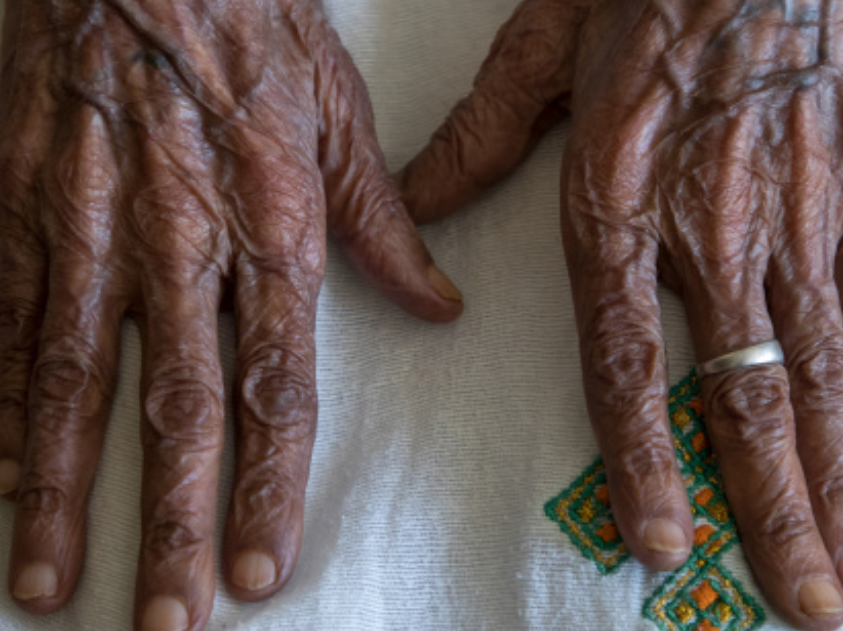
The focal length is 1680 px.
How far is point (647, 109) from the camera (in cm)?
39.2
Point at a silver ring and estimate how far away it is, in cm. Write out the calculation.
Pixel: (743, 359)
Endpoints: (698, 369), (780, 349)
Apparent size = √((780 - 698)² + (369 - 349)²) = 84 px
Real size ≈ 1.9 cm
Depth = focal length × real size / apparent size = 1680 × 1.9 / 84 = 38.0 cm
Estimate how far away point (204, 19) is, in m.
0.412
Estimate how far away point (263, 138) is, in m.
0.403
